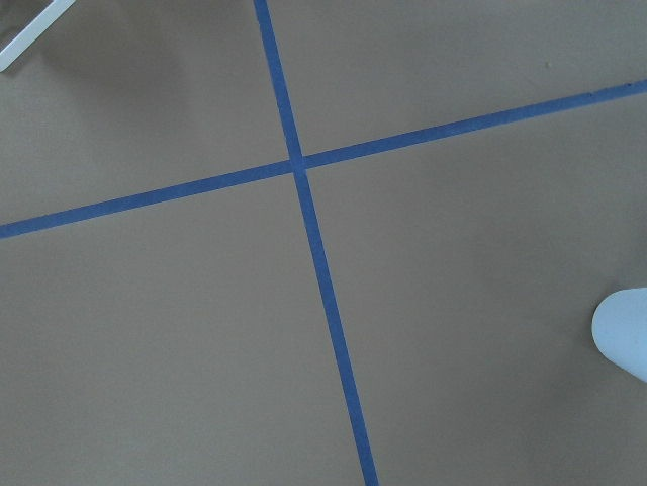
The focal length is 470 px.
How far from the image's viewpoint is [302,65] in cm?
35.8

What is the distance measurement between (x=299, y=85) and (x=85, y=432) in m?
0.306

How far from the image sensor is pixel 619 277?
1.182ft

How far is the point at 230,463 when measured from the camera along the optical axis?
351mm

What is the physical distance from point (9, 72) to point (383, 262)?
31.8 cm

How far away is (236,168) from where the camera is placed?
0.356 metres

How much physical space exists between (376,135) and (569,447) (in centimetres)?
27.9

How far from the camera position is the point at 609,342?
0.331 metres

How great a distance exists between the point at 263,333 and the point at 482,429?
0.594 ft

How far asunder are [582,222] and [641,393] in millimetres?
139

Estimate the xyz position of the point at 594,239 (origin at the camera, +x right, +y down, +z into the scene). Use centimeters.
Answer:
(20.8, -0.5, 36.0)

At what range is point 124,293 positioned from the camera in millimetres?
352

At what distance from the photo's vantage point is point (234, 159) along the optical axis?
1.167ft

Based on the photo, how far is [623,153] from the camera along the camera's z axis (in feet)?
1.188

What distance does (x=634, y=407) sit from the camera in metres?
0.359

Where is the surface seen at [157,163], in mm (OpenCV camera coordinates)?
(-126, -62, 354)

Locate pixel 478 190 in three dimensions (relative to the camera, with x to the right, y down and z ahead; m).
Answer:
(0.118, -0.042, 0.359)

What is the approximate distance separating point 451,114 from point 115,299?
28.9 centimetres
